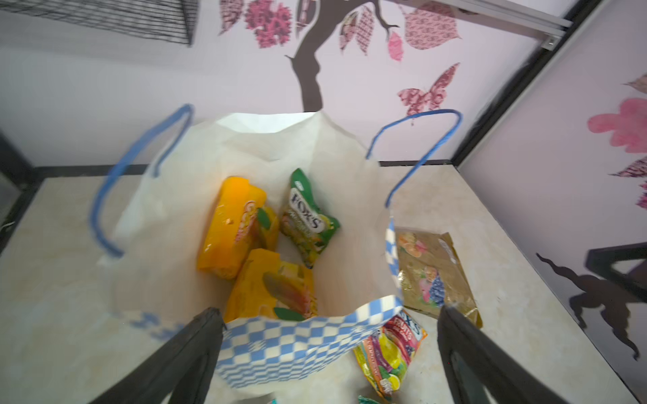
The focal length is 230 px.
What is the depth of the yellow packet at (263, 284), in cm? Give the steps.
True span ≈ 12.6 cm
Opposite edges: (234, 286), (313, 283)
Apparent span = √((313 - 234)² + (286 - 283)²) = 79 px
Depth = focal length · true span / apparent span = 230 · 12.6 / 79 = 36.7 cm
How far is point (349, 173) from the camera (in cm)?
34.7
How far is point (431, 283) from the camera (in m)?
0.42
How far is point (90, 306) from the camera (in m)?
0.35
